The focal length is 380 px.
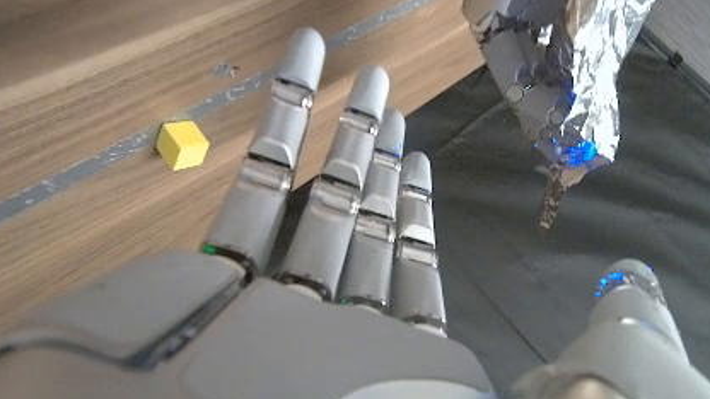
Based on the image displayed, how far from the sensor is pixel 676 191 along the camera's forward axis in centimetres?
73.7

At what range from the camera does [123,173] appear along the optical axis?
34.1 cm

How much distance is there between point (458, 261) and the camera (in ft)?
2.03

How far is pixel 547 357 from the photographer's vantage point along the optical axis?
0.57m

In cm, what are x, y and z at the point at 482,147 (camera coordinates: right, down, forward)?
(25.7, -9.5, 73.8)

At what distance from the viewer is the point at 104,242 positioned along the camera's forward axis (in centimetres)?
39.2

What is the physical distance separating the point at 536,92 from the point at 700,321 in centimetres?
71.3

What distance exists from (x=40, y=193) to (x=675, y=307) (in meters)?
0.90

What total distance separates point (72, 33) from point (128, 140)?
9.5cm

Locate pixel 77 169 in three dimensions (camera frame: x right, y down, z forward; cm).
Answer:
(-20.0, -1.9, 30.7)

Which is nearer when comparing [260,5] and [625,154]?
[260,5]

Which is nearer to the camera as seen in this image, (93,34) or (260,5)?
(93,34)

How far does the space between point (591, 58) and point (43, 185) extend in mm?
357

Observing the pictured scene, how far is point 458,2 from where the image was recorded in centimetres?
51.4

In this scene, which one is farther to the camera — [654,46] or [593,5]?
[654,46]

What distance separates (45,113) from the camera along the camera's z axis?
0.848ft

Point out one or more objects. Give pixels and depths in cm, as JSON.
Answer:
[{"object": "yellow cube", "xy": [183, 145], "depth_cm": 32.5}]

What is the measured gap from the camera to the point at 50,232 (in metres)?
0.34
